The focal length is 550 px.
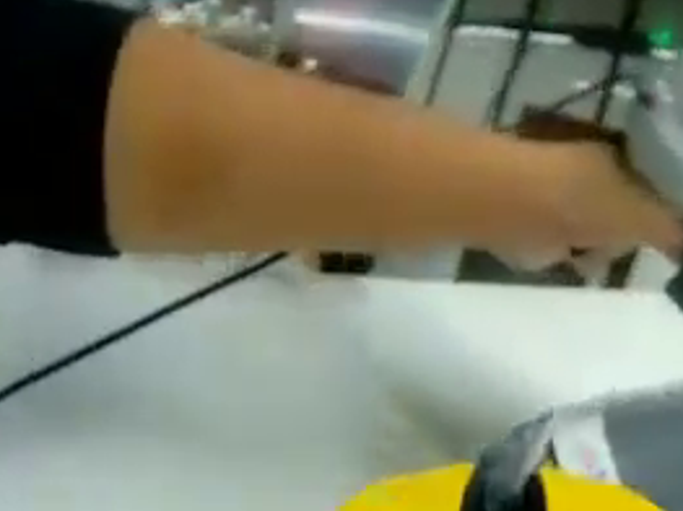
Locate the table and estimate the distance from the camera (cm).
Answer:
[162, 426], 28.4 cm

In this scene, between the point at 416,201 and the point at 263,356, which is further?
the point at 263,356

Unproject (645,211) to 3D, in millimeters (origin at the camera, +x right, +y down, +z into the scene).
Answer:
(144, -20, 233)

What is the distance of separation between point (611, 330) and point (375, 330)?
0.347 metres

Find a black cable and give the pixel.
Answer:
[86,351]

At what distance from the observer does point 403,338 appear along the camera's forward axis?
479mm

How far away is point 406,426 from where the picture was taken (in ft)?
1.131

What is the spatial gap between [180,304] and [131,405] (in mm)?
147

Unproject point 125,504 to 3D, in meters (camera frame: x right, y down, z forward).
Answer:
(-0.105, 0.113, 0.222)

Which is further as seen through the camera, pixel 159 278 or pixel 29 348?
pixel 159 278

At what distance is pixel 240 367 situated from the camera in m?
0.366

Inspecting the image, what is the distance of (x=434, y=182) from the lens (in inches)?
9.27

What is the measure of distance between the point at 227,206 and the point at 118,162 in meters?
0.048

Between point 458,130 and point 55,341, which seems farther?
point 55,341

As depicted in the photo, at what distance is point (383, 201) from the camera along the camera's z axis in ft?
0.764

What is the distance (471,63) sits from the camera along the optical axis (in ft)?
16.454

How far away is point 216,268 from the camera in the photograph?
0.518m

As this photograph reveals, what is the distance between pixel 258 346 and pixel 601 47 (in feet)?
14.000

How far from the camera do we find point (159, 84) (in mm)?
199
